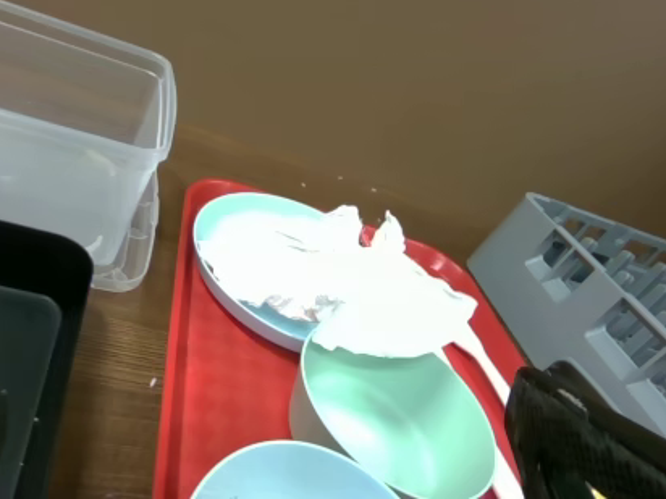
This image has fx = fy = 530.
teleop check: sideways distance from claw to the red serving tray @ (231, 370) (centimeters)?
1.5cm to the left.

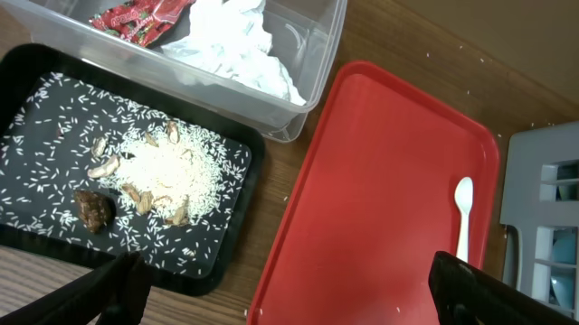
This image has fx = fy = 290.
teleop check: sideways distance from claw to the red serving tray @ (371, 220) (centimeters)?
11.0cm to the right.

